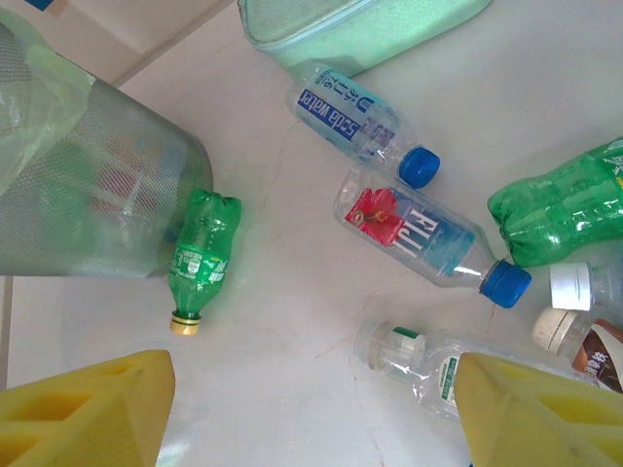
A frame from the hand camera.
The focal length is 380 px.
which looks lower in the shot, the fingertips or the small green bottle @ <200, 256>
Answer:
The fingertips.
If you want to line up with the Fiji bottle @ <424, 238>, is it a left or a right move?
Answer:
right
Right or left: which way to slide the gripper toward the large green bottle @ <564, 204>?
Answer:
right
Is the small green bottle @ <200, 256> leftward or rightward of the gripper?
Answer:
left
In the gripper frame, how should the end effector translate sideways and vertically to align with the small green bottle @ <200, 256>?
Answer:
Left 0.119 metres, down 0.129 metres.
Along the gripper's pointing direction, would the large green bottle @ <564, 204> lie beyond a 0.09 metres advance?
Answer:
Yes.
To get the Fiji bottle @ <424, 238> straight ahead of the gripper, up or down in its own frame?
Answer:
Down.
